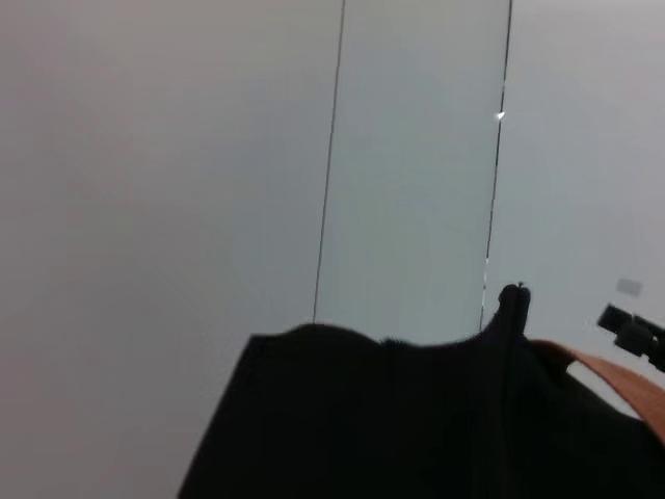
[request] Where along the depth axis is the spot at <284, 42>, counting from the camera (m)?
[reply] 0.609 m, roughly.
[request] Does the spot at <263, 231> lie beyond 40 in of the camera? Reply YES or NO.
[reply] NO
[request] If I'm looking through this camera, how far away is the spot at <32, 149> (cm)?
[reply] The camera is 42.8 cm from the spot at <32, 149>.
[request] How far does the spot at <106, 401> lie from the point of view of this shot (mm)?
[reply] The camera is 502 mm from the spot at <106, 401>.
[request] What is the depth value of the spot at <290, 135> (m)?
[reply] Approximately 0.629 m.
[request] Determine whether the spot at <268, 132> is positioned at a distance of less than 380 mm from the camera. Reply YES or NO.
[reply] NO
